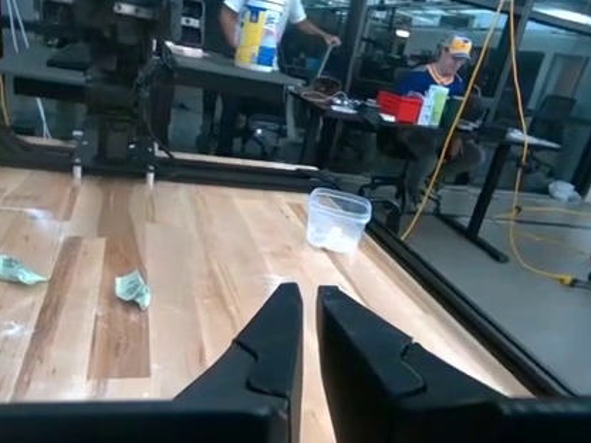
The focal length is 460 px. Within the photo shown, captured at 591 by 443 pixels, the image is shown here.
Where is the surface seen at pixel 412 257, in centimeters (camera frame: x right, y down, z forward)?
(15.3, 4.8, 61.3)

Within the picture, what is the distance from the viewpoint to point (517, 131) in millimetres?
3345

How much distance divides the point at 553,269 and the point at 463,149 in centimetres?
108.4

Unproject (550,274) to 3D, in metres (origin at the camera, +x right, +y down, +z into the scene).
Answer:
(1.786, 0.374, 3.302)

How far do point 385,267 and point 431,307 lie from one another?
0.091 m

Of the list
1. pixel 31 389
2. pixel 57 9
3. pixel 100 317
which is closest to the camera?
pixel 31 389

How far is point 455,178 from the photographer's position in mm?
3467

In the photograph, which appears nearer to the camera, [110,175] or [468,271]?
[110,175]

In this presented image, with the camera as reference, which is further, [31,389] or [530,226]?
[530,226]

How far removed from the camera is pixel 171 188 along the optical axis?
72.4 centimetres

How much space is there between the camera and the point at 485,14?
398.7 cm

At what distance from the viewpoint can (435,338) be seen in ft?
1.513

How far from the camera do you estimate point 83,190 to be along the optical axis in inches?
25.06

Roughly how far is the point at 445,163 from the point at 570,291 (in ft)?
3.885

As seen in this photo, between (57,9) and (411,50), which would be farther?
(411,50)

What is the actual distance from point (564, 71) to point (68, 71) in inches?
178.44

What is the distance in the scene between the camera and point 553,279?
3300 millimetres

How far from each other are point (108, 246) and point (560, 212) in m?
4.972

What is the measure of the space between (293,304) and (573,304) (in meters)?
3.399

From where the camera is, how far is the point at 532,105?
442.9 centimetres

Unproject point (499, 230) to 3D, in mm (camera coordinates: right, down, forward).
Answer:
(1702, 78, 3930)

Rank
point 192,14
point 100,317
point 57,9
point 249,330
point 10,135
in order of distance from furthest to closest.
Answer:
1. point 10,135
2. point 192,14
3. point 57,9
4. point 100,317
5. point 249,330

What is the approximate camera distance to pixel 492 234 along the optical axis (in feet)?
12.416
